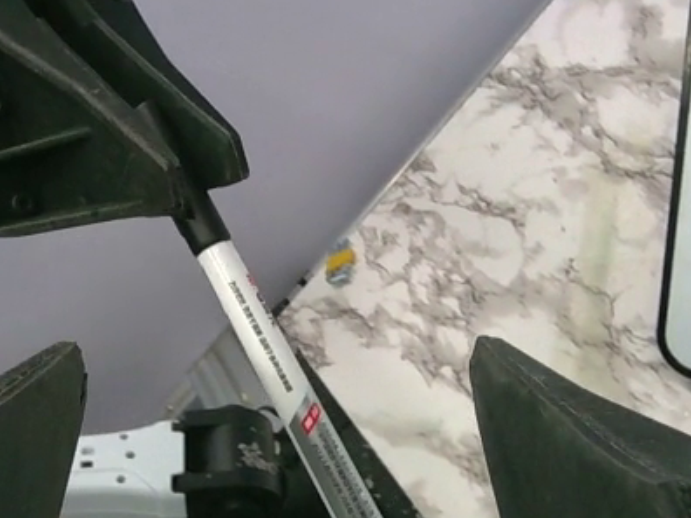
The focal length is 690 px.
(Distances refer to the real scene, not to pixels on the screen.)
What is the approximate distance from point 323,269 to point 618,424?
0.648m

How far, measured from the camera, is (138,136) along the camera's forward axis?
0.535 feet

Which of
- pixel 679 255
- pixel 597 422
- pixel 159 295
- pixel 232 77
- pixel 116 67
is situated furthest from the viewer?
pixel 159 295

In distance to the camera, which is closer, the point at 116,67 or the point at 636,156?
the point at 116,67

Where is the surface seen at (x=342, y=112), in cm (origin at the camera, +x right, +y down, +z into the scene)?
(-0.4, -15.8, 74.4)

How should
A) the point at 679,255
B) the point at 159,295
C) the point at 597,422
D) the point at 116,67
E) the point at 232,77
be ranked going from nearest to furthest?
the point at 597,422
the point at 116,67
the point at 679,255
the point at 232,77
the point at 159,295

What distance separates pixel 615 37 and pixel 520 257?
0.238 meters

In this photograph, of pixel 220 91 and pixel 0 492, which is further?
pixel 220 91

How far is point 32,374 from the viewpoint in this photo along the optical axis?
0.120 m

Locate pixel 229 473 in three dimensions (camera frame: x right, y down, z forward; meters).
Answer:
(-0.079, 0.146, 0.460)

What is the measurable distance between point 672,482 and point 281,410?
0.105m

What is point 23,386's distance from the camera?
0.372 feet

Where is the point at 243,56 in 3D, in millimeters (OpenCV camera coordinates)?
(-101, -199, 670)

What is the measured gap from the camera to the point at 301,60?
699 mm

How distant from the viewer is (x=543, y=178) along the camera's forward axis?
61.1 cm

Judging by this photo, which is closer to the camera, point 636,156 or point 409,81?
point 636,156

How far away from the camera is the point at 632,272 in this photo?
1.664ft

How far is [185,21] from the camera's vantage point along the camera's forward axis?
2.071 ft

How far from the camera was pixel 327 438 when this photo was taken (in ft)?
0.530

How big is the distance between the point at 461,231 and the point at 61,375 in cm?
53.8

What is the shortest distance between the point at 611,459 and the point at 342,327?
23.40 inches

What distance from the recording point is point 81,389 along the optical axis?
139 mm
